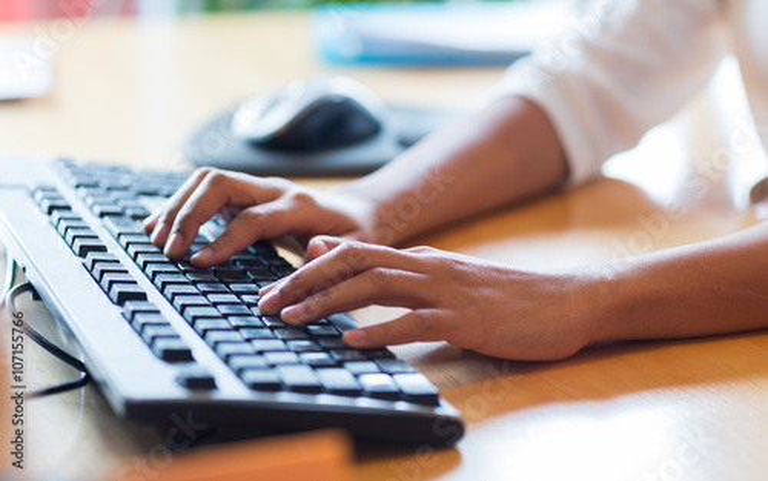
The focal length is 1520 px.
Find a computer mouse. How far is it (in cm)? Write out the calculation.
Location: (311, 116)
Edges: (231, 123), (384, 108)
Apparent size = √((384 - 231)² + (123 - 108)²) = 154 px
Actual size ≈ 10.1 cm
Distance from the camera = focal length × actual size / apparent size = 1520 × 10.1 / 154 = 99.7 cm
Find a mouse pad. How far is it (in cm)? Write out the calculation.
Location: (314, 162)
Edges: (188, 159), (455, 116)
Apparent size = √((455 - 188)² + (159 - 116)²) = 270 px
Actual size ≈ 17.5 cm
Distance from the camera = focal length × actual size / apparent size = 1520 × 17.5 / 270 = 98.5 cm
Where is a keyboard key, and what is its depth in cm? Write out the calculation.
Location: (417, 388)
Edges: (393, 375), (438, 400)
Apparent size = √((438 - 393)² + (400 - 375)²) = 51 px
Actual size ≈ 2.2 cm
Distance from the camera = focal length × actual size / apparent size = 1520 × 2.2 / 51 = 65.6 cm
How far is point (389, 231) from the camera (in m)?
0.854
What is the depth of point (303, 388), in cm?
63.2
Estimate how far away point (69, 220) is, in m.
0.769
